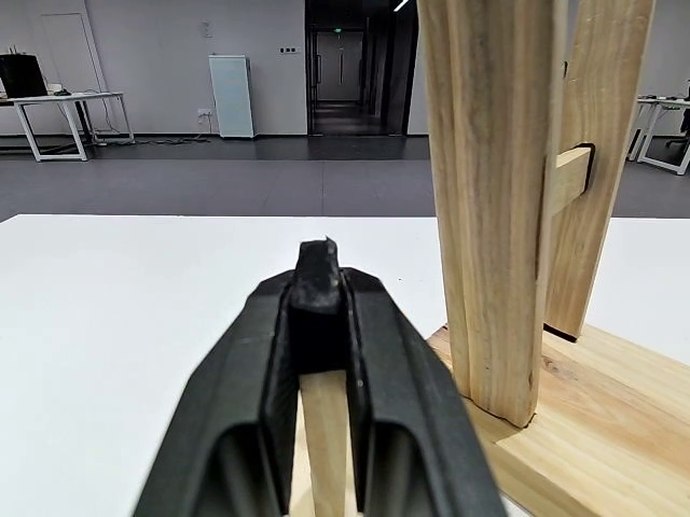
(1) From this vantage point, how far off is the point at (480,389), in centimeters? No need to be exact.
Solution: 12 cm
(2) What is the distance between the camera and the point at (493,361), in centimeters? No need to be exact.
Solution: 11 cm
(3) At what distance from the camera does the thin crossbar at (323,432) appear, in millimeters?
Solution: 86 mm
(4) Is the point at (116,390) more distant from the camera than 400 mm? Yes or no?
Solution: No
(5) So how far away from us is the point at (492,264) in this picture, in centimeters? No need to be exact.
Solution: 10 cm
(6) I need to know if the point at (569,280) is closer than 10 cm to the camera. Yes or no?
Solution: No
